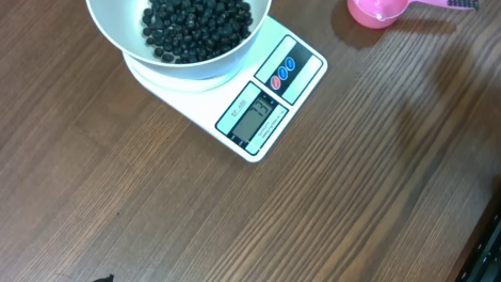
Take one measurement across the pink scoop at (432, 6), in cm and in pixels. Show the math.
Actual size ≈ 16.3 cm
Opposite edges: (348, 6), (478, 6)
Size in pixels = 478 - 348 = 130 px
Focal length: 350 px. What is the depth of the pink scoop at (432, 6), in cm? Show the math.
Distance = focal length × actual size / size in pixels = 350 × 16.3 / 130 = 43.9 cm
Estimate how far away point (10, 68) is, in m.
0.383
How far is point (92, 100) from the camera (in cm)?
38.6
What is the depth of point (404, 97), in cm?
42.4
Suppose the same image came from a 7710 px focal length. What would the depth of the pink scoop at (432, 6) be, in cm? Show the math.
Distance = focal length × actual size / size in pixels = 7710 × 16.3 / 130 = 966.7 cm
